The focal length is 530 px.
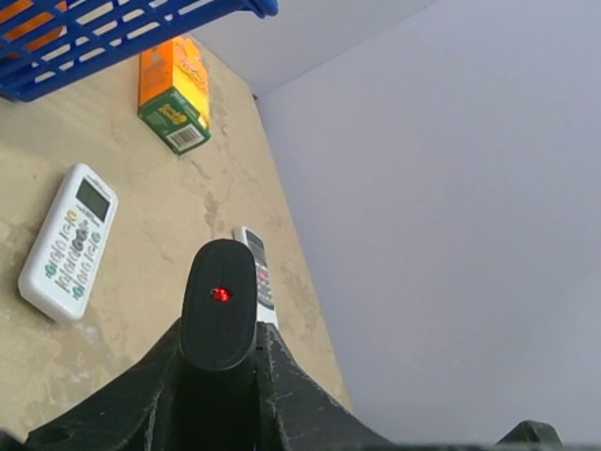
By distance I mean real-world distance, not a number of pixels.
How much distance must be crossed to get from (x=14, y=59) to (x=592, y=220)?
2.465 ft

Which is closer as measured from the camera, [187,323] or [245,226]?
[187,323]

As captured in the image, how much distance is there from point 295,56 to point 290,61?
14 mm

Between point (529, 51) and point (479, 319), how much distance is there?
424mm

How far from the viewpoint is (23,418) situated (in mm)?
292

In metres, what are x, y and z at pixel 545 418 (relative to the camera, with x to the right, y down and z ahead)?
(0.338, 0.268, 0.750)

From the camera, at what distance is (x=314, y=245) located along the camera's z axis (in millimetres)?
930

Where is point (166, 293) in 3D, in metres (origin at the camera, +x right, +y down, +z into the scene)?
(-0.123, 0.063, 0.478)

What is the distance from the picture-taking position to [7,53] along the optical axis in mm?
330

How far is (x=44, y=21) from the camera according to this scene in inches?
12.49

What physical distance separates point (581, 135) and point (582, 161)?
0.130 feet

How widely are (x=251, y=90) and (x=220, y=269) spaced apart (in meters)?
0.924

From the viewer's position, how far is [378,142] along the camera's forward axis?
0.927 meters

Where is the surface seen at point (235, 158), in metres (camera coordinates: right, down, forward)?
(-0.096, -0.096, 0.769)

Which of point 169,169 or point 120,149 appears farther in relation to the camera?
point 169,169

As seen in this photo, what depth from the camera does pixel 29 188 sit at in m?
0.368

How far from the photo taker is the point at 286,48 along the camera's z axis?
915mm

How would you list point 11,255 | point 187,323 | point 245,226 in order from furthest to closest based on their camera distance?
point 245,226, point 11,255, point 187,323

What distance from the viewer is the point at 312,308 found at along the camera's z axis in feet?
2.718

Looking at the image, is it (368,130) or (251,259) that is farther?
(368,130)

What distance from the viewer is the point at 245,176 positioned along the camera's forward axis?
0.784 meters

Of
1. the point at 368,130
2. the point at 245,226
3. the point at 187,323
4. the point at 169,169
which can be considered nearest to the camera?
the point at 187,323

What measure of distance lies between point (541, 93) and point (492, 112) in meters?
0.073
